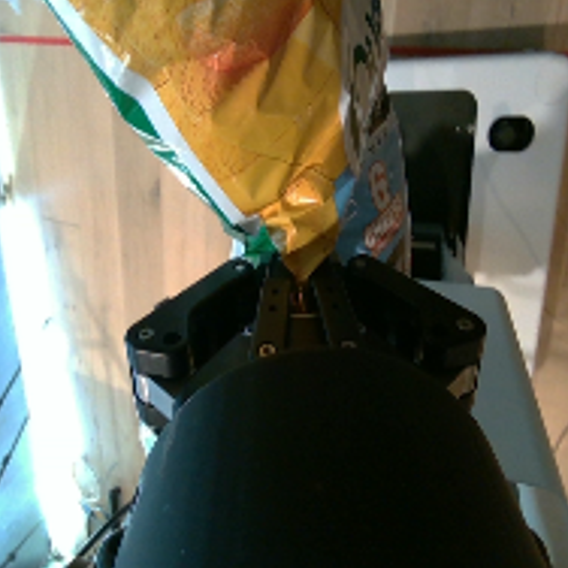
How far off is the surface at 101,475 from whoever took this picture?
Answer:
178.1 cm
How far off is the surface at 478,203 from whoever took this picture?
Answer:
84.5 cm
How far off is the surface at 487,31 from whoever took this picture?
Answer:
89.3 cm
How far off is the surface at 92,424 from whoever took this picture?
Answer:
170.1 cm
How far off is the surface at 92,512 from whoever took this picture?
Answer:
188.4 cm
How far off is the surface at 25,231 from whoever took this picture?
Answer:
149.8 cm
